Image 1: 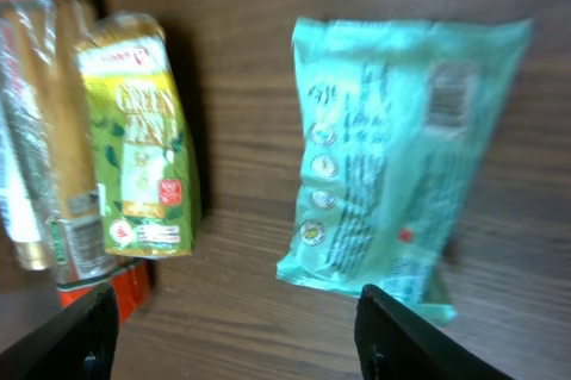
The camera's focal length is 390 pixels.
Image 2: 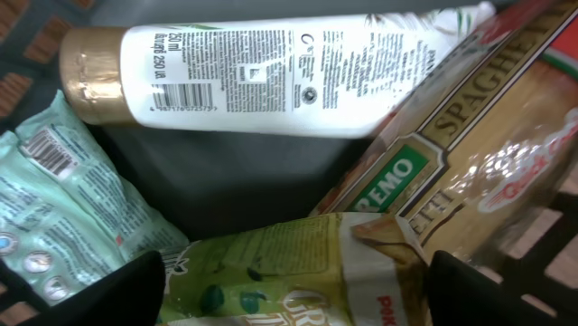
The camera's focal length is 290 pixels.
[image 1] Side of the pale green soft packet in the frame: right.
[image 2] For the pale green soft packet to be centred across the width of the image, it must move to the right.
